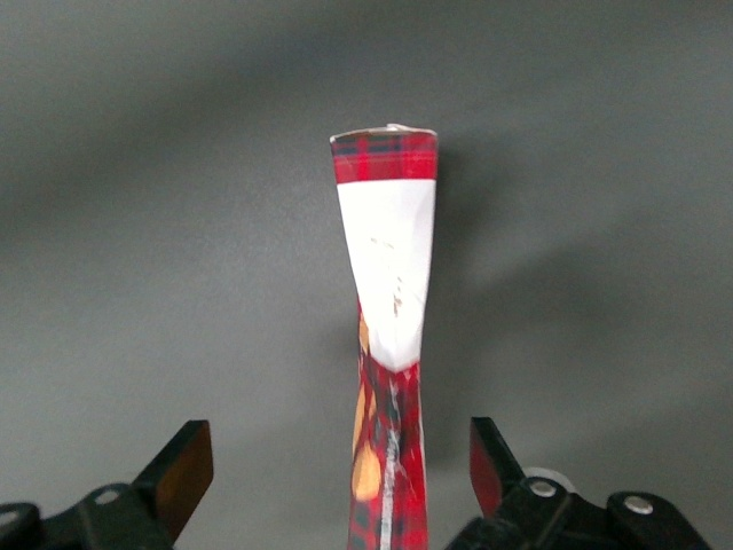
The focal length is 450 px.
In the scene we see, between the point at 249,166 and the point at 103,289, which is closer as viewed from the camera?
the point at 249,166

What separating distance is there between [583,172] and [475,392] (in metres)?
0.15

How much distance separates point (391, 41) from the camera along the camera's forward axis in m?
0.25

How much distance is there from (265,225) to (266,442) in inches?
5.95

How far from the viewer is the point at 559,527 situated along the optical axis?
0.301 ft

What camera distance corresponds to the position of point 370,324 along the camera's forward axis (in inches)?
7.24

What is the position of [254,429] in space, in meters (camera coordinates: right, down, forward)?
(-0.080, 0.103, 0.307)

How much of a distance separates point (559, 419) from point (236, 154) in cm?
26.4

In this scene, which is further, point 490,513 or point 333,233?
point 333,233

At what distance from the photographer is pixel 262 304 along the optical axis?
0.946 feet

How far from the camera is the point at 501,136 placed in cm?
25.4

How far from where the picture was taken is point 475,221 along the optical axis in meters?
0.27

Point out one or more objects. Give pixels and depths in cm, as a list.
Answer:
- box (388, 287): 17.8 cm

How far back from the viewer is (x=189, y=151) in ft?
0.90

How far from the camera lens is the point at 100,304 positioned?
30.0cm

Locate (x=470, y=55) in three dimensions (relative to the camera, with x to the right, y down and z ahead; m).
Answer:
(0.056, -0.126, 0.247)

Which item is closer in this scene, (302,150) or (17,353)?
(302,150)

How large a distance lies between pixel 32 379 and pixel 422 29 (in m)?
0.35
